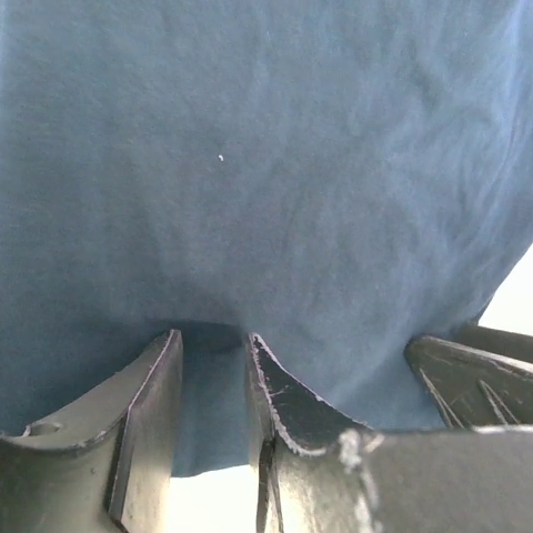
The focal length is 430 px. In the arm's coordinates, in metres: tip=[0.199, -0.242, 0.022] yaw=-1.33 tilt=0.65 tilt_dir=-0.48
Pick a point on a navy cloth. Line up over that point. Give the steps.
Navy cloth: at (324, 177)
Spot straight below the gripper: (206, 336)
Error right in the image: about 0.047 m
Error up in the image: about 0.052 m
Image right, in the arm's axes = (cos(yaw), sin(yaw)) = (cos(-1.33), sin(-1.33)) = (0.238, -0.971)
Image up, in the arm's axes = (-sin(yaw), cos(yaw)) = (0.971, 0.238)
Move = error right * image right + error up * image up = 0.047 * (0.238, -0.971) + 0.052 * (0.971, 0.238) = (0.062, -0.033) m
New position = tip + move = (0.199, -0.242) + (0.062, -0.033) = (0.261, -0.275) m
Distance to move = sqrt(0.062^2 + (-0.033)^2) = 0.070 m
Lined up already (within 0.02 m)? 0.070 >= 0.02, so no
